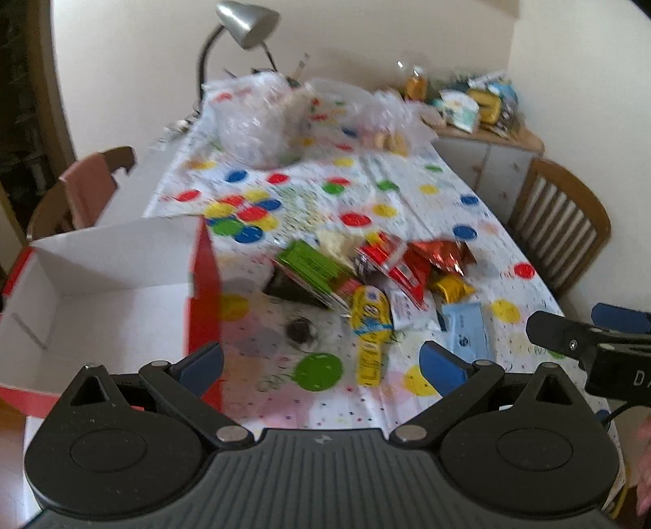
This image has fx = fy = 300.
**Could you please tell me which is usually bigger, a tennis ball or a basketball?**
A basketball is usually bigger than a tennis ball.

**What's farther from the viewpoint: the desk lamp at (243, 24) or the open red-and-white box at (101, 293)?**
desk lamp

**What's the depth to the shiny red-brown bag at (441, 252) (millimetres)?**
383

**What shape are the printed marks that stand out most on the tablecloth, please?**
Round dots

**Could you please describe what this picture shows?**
A black robotic gripper is in front of a table with a polka-dot cloth, which holds a pile of colourful packets, some clear plastic bags and a red and white box, with wooden chairs and a lamp around it.

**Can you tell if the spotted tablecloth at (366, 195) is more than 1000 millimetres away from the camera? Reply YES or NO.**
NO

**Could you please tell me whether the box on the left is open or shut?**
The box is open.

